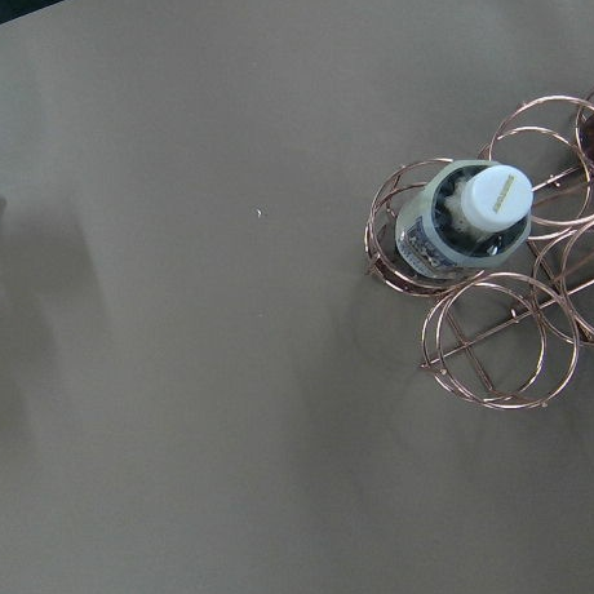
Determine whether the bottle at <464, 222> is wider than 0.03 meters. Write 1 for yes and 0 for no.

1

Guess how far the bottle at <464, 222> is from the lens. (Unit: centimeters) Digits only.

30.8

